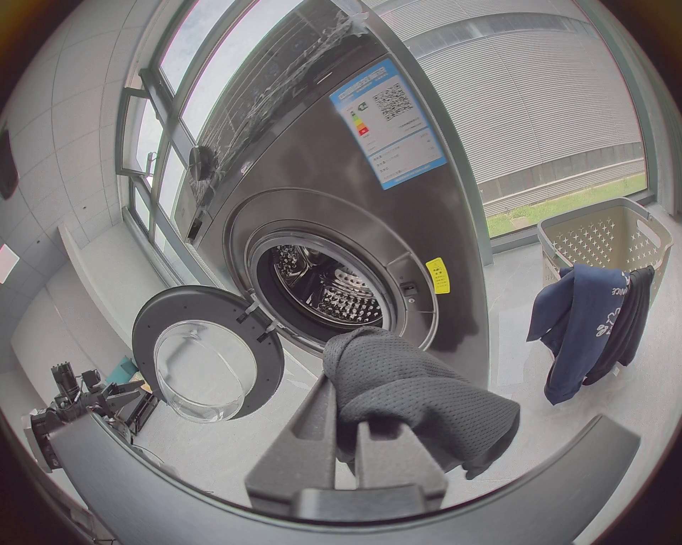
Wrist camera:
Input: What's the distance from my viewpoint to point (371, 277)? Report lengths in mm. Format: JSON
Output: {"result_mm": 258}
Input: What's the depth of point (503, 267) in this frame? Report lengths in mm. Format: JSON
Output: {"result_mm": 691}
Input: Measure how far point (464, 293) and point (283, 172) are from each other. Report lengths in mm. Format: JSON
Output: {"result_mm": 273}
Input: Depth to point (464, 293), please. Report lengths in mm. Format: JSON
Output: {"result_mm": 209}
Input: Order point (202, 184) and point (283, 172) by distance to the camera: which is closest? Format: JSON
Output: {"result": "point (283, 172)"}
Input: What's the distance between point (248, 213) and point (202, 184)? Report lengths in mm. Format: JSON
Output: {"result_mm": 109}
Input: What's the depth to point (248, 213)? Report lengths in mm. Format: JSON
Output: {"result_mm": 275}
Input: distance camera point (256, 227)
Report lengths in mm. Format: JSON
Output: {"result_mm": 293}
